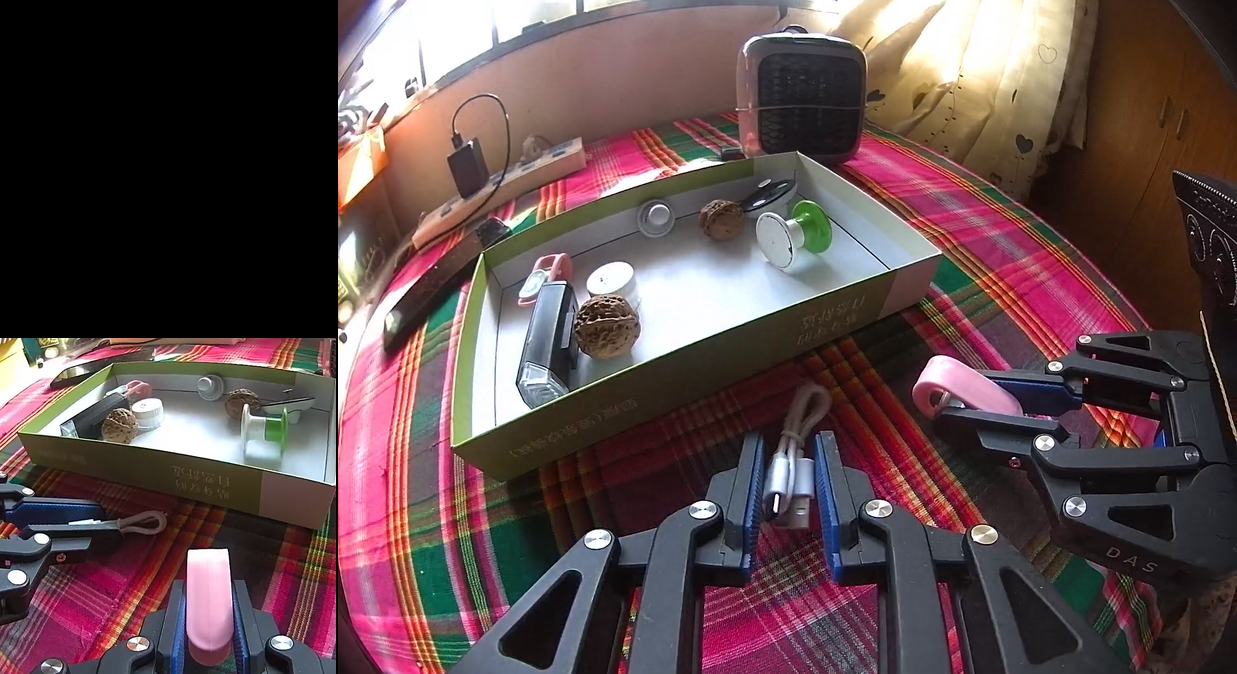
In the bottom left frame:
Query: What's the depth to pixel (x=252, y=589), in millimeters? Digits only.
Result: 130
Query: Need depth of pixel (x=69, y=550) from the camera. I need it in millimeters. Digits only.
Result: 125
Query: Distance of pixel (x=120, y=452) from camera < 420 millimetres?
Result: Yep
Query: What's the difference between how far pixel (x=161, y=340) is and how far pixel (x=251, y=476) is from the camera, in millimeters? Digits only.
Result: 316
